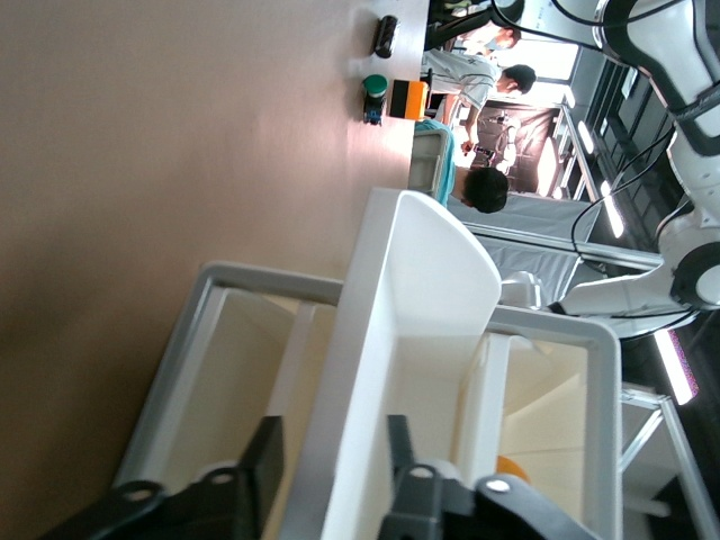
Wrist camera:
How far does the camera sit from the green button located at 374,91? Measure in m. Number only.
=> 0.683
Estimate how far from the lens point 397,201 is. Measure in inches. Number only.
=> 7.6
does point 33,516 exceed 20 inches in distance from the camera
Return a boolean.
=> false
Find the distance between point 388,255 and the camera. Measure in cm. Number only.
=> 22.3
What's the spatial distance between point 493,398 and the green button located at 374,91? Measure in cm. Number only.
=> 55.5
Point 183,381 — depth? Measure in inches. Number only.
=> 11.5
